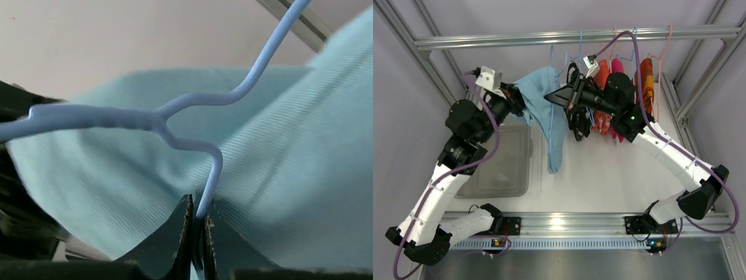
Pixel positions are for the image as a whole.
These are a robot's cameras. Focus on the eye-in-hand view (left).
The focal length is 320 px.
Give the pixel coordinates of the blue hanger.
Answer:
[100,113]

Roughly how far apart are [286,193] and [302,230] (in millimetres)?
19

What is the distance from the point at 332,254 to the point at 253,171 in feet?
0.184

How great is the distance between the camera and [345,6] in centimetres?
65.1

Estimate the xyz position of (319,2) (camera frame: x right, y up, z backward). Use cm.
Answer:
(27.1, 27.8, -64.0)

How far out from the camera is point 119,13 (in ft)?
1.901

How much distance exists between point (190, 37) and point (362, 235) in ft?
1.734

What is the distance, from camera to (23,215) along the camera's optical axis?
0.712ft

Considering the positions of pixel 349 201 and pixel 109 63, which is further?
pixel 109 63

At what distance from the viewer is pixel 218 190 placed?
0.451 feet

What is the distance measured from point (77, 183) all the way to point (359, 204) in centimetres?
13.5

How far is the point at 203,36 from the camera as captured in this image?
611mm

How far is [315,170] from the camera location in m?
0.137

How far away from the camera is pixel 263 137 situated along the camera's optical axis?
138mm

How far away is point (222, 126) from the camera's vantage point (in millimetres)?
151

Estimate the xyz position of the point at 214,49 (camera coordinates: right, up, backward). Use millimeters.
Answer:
(54, 174, -625)

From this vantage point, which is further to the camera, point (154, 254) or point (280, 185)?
point (280, 185)

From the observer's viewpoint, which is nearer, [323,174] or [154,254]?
[154,254]
